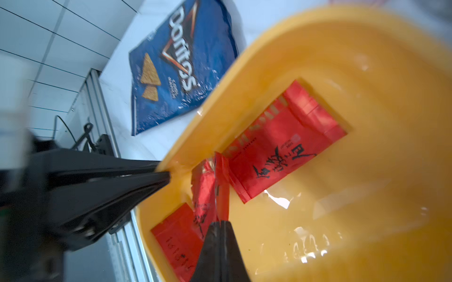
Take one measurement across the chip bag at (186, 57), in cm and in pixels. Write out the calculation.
True span ≈ 24.0 cm
Edge pixels: (131, 110), (230, 17)
Apparent span = √((230 - 131)² + (110 - 17)²) = 136 px
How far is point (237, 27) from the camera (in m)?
0.22
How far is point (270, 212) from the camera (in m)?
0.17
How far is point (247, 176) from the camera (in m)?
0.15
